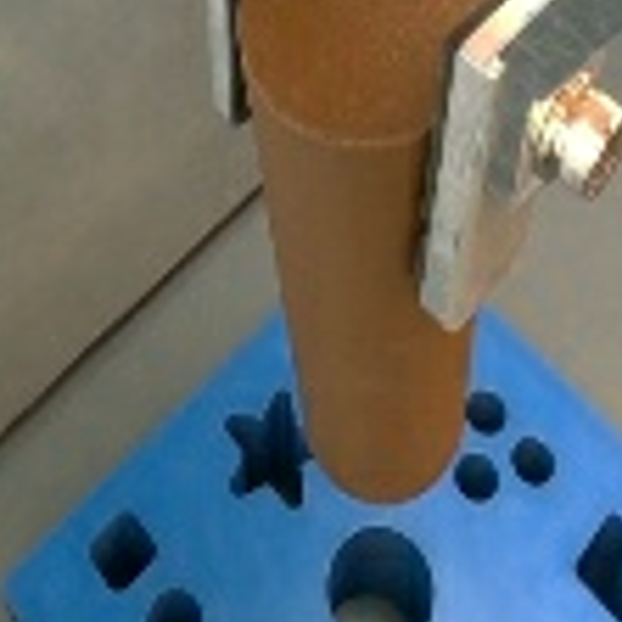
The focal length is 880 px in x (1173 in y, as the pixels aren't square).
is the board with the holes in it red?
no, it's blue.
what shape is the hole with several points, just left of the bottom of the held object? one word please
star
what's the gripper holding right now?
a brown cylindrical peg
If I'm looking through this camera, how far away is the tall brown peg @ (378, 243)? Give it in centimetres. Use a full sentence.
The distance from the camera to the tall brown peg @ (378, 243) is 14.0 centimetres.
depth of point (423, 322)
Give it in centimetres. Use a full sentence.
Looking through the camera, point (423, 322) is about 15.8 centimetres away.
